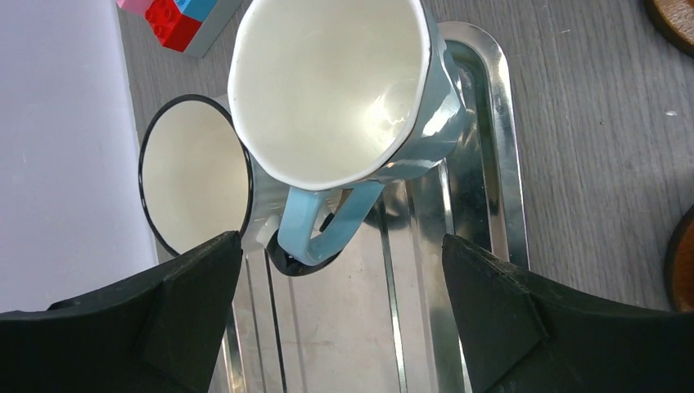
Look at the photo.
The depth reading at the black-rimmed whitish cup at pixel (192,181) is 203 millimetres.
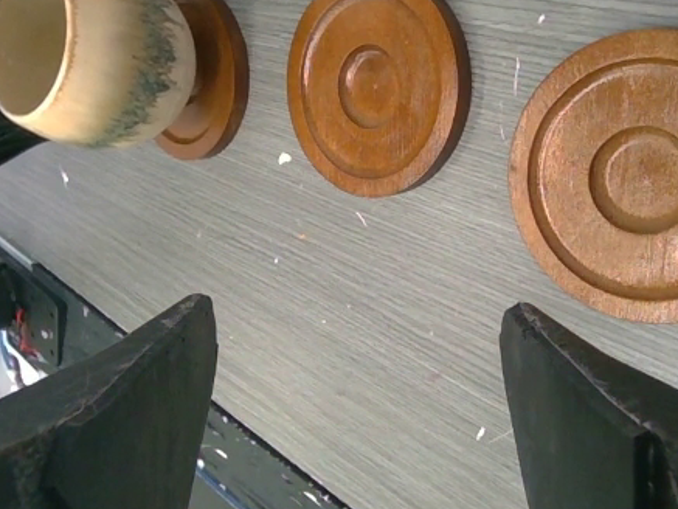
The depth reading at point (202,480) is 515 millimetres.
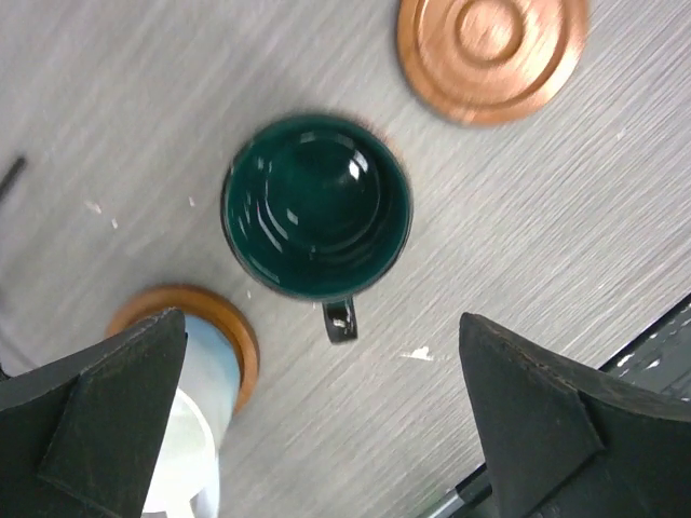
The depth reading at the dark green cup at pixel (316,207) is 298 millimetres.
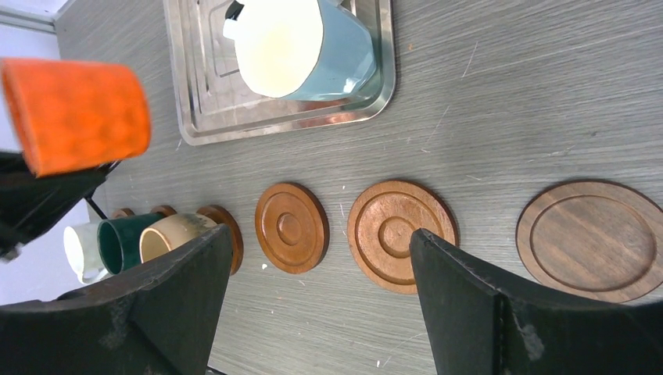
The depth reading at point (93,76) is 269 millimetres.
